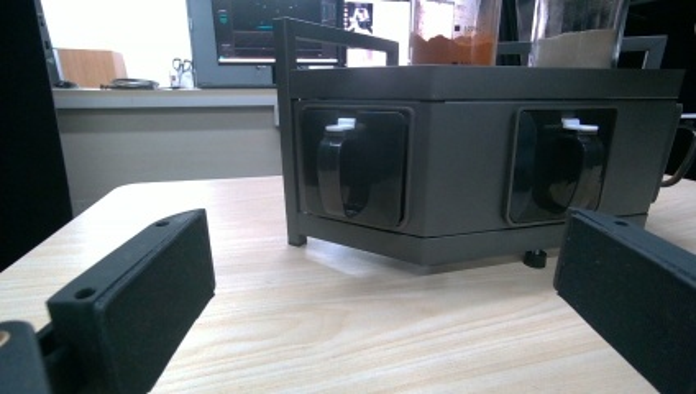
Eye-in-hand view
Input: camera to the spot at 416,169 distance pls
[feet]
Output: 0.7 feet
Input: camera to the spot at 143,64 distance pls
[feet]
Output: 11.2 feet
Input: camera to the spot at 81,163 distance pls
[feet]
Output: 4.6 feet
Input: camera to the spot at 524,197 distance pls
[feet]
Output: 0.8 feet
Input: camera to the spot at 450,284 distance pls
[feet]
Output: 0.8 feet
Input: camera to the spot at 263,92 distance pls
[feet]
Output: 5.0 feet
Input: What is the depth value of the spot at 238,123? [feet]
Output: 5.0 feet
